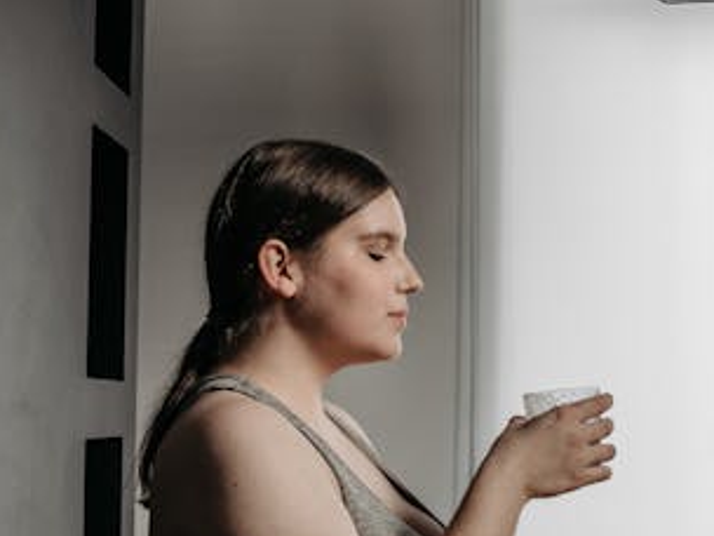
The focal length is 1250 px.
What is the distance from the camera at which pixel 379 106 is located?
307 cm

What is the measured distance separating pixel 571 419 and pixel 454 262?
171 cm

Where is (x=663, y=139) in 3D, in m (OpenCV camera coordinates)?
(0.73, -0.31, 2.96)

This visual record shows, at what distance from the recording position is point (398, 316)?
1358 mm

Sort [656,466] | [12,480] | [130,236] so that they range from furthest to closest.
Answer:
[656,466] > [130,236] > [12,480]

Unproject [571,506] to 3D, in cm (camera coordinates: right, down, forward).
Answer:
(50, 55, 285)

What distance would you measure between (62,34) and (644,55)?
1895mm

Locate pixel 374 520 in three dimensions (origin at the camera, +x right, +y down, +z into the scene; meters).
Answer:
(0.02, 0.26, 1.26)

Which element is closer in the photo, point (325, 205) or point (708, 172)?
point (325, 205)

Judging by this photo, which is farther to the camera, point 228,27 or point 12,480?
point 228,27

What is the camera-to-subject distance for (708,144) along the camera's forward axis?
116 inches

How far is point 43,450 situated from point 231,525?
0.29 m

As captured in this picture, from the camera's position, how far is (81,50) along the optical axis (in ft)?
4.83

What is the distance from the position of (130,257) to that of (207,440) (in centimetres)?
54

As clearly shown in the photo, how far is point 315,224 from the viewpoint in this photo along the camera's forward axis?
1322 mm

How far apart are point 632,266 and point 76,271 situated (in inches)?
69.6

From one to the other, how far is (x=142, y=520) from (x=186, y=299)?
54 centimetres

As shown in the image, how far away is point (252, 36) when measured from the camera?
313cm

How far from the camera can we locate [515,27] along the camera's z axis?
304 cm

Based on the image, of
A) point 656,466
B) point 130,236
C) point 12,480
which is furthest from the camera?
point 656,466

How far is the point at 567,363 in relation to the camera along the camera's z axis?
291cm

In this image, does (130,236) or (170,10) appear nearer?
(130,236)

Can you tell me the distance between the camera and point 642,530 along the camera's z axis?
9.29 ft
